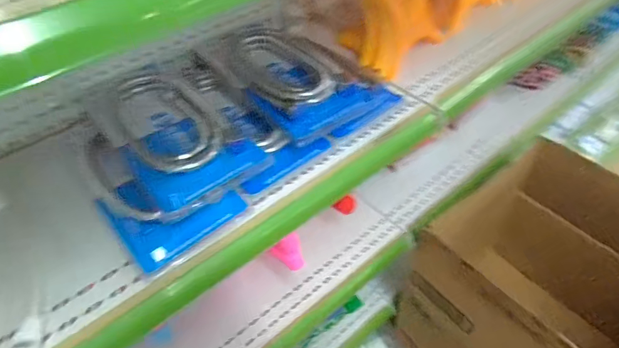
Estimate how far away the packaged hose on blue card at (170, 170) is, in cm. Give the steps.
Endpoints: (89, 110), (270, 160)
Real size ≈ 24.2 cm
Size in the image = √((270 − 89)² + (160 − 110)²) = 188 px
Focal length ≈ 410 px
Distance = focal length × real size ÷ size in the image = 410 × 24.2 ÷ 188 = 52.8 cm
